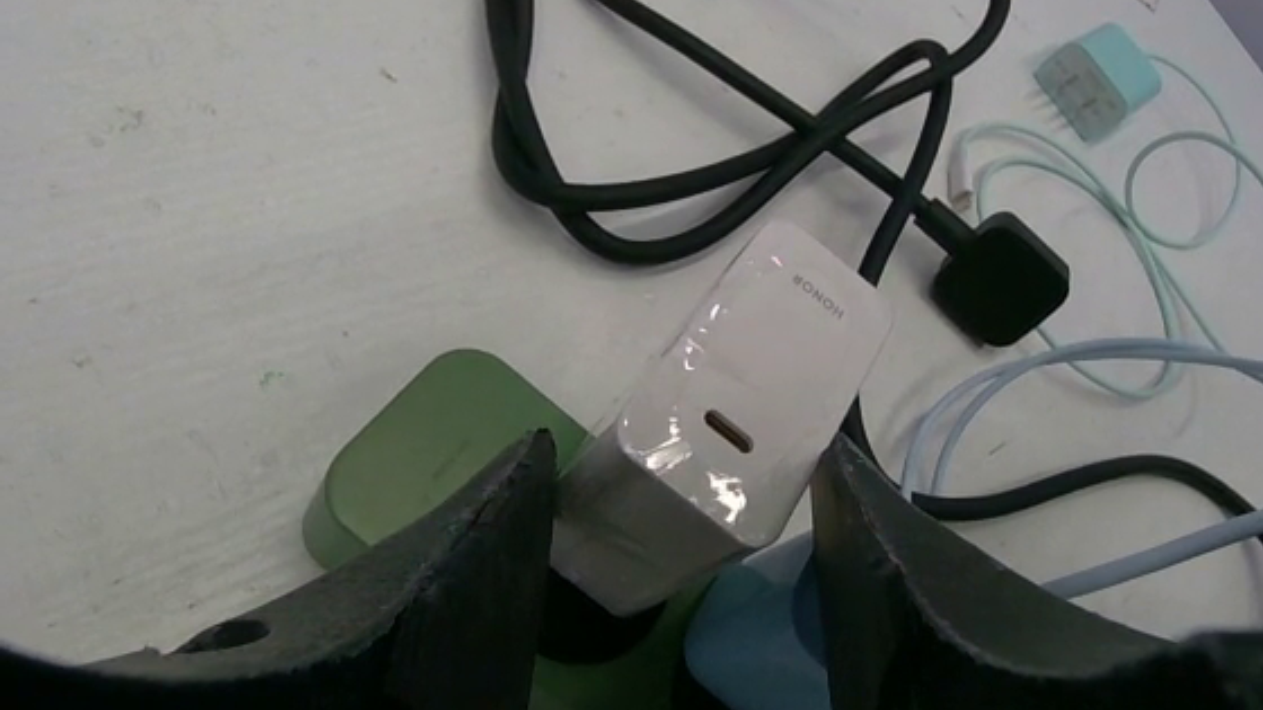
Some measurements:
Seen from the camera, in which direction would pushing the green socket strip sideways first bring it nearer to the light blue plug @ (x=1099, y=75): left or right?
Right
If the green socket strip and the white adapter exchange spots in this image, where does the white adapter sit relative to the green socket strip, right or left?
Left
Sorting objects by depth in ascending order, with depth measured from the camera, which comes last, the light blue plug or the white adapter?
The light blue plug
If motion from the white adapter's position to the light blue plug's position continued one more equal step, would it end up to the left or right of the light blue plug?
Right
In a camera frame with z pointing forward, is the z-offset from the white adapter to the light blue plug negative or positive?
Positive
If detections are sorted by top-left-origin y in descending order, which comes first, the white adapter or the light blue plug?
The white adapter
